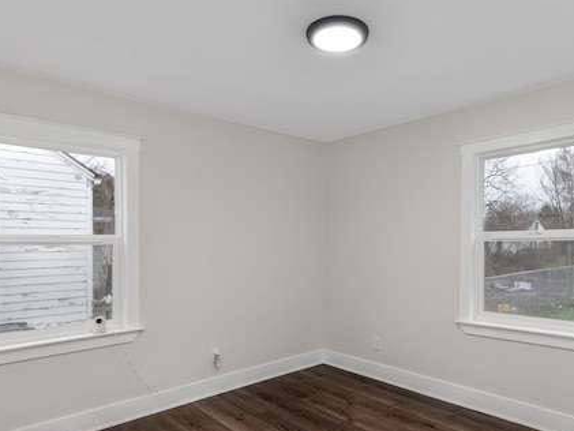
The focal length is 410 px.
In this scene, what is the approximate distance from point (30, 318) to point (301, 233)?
2362 mm

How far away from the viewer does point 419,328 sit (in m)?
3.47

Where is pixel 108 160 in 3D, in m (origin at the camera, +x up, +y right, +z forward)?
(0.40, -1.31, 3.33)

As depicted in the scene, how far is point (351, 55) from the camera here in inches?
97.3

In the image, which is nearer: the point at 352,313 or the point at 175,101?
the point at 175,101

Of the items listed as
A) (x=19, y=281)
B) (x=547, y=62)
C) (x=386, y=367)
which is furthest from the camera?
(x=386, y=367)

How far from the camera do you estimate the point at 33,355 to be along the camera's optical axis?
2874 millimetres

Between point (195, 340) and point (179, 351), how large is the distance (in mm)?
157

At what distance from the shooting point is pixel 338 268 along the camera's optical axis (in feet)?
14.3

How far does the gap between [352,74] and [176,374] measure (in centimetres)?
269

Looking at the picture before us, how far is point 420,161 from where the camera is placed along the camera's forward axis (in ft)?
11.6

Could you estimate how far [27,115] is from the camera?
2.96 meters

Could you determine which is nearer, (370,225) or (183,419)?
(183,419)

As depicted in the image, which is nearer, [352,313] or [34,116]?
[34,116]

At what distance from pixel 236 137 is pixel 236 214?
712 millimetres

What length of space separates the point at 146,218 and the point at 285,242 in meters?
1.37

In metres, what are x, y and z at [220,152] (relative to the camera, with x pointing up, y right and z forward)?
(0.55, -0.57, 3.80)

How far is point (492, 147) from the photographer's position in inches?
119

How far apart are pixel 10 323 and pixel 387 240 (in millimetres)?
2922

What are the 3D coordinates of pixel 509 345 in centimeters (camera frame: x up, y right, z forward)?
(-97, 166, 281)

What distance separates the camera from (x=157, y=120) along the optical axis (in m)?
3.48

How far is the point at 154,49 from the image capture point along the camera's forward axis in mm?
2546

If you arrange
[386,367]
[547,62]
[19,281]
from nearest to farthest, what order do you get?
[547,62], [19,281], [386,367]
